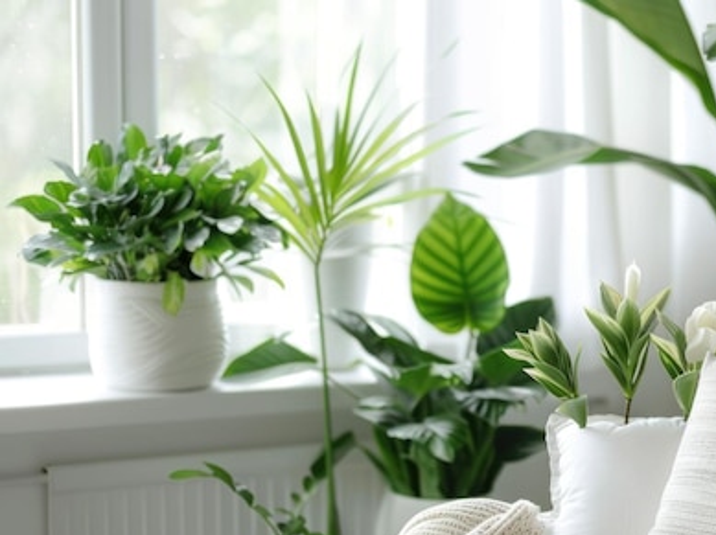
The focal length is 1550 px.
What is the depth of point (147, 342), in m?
2.951
